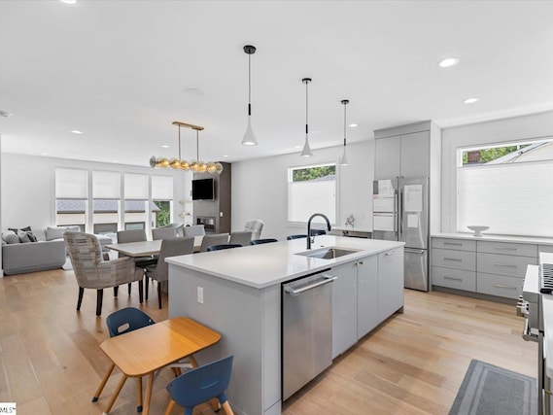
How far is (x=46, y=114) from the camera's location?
407 cm

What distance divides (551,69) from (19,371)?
5.34 metres

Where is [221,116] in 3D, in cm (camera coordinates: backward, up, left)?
(-408, 133, 79)

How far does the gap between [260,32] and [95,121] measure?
354 cm

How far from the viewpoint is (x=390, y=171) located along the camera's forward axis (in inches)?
182

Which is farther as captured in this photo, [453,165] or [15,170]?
[15,170]

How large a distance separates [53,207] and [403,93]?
885 cm

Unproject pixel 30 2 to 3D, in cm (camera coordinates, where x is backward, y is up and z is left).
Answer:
(-184, 130, 155)

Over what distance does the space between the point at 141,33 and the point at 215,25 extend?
59 cm

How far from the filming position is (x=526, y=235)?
12.7 ft

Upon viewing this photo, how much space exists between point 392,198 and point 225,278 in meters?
3.57

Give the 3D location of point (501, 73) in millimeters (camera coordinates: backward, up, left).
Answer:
(-2639, 1324, -2220)

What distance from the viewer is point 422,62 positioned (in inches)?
97.7

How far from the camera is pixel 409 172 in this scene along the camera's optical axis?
439 centimetres

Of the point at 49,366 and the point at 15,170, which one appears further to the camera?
the point at 15,170

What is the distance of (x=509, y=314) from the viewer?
328 centimetres

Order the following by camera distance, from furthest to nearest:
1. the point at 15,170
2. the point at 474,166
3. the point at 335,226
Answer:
the point at 15,170, the point at 335,226, the point at 474,166

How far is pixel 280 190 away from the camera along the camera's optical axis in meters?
7.31

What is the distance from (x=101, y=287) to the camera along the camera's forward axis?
3.53 m

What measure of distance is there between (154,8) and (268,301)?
6.67 ft

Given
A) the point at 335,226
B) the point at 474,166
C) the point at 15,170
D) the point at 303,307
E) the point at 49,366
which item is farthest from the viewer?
the point at 15,170

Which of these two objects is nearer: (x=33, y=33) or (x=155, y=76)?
(x=33, y=33)

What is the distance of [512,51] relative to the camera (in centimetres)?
225
